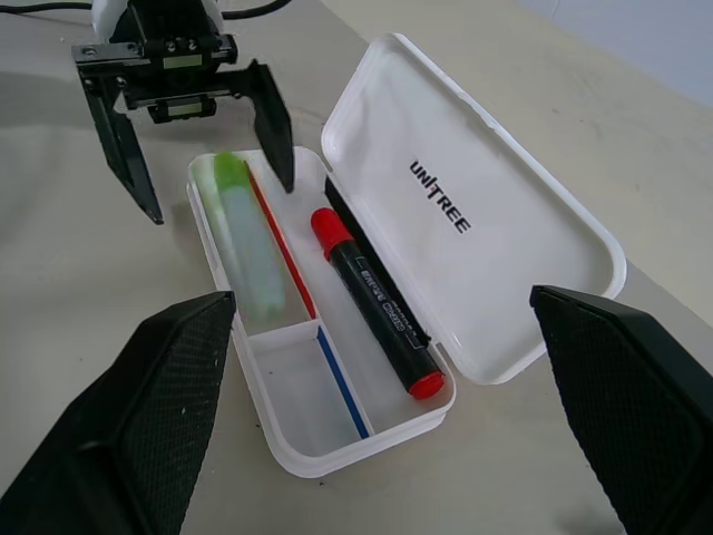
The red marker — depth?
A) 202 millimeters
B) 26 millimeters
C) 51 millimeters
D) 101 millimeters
A) 202 millimeters
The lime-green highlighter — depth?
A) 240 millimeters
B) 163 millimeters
A) 240 millimeters
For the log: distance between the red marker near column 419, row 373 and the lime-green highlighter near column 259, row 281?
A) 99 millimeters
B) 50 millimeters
A) 99 millimeters
